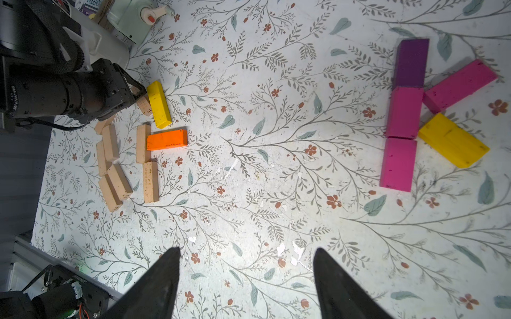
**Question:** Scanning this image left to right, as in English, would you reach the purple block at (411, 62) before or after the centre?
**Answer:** after

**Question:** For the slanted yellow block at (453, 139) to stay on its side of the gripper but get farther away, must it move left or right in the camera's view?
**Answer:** right

